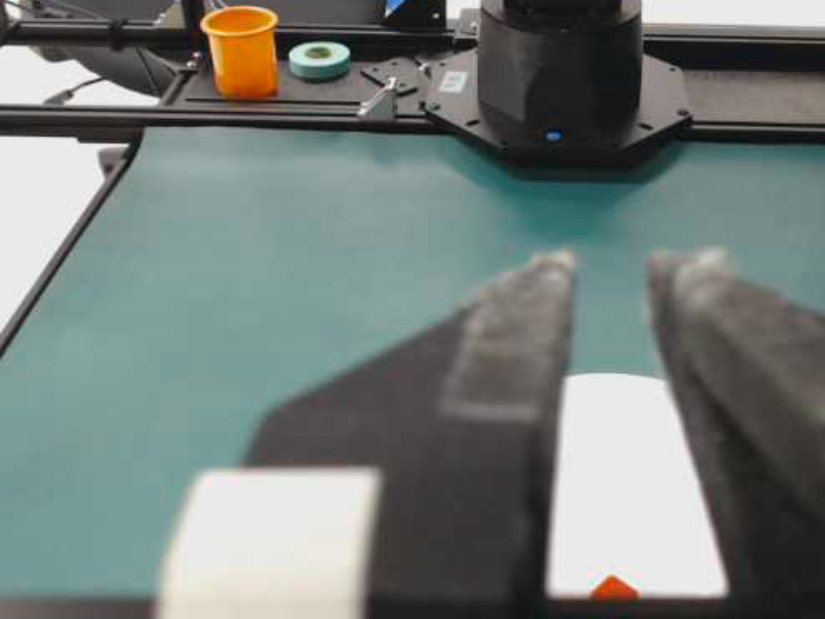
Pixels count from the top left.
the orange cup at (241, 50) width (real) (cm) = 5
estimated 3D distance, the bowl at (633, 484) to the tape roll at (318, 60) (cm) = 47
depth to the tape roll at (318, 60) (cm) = 84
